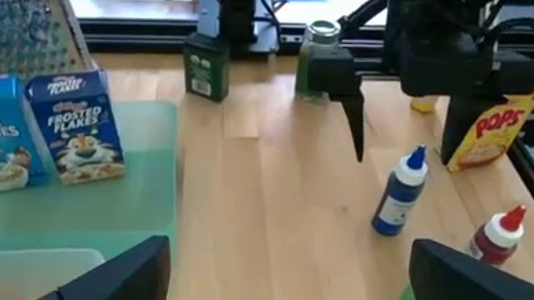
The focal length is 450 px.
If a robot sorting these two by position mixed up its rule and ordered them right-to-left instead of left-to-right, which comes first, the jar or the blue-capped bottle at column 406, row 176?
the blue-capped bottle
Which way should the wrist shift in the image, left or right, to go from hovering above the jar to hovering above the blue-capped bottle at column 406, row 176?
right
